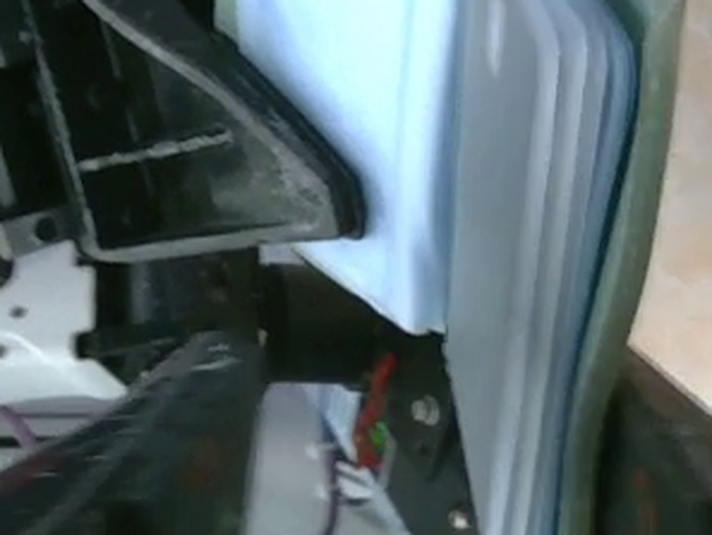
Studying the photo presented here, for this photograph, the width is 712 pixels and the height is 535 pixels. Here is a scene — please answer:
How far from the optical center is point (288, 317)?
0.520 metres

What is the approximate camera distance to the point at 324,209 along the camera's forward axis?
7.92 inches

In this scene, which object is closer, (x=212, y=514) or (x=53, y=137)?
(x=212, y=514)

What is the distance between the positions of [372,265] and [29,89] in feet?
0.337

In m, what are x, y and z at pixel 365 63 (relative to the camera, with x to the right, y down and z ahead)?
(0.002, -0.037, 0.186)

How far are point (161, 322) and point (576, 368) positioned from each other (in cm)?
37.7

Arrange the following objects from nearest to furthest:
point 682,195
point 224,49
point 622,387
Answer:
point 622,387 < point 224,49 < point 682,195

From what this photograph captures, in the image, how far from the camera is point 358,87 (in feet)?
0.625

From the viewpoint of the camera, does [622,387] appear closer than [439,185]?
Yes

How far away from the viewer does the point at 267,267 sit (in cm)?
53.0

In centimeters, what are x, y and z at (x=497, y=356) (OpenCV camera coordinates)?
(1.9, 1.1, 13.4)

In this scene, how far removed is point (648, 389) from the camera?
4.61 inches

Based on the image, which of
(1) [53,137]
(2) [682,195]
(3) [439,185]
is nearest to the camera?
(3) [439,185]

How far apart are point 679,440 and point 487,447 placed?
4.1 cm

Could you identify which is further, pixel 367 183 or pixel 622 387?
pixel 367 183

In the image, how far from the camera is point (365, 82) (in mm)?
188

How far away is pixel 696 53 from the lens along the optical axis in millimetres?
353

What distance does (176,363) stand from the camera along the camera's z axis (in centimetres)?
13.0

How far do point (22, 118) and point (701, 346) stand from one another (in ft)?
0.743

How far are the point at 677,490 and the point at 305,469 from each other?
57.9 cm

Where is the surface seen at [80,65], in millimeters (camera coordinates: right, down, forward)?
(-63, -46, 240)

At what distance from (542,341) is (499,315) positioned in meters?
0.012

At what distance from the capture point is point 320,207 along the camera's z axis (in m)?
0.202
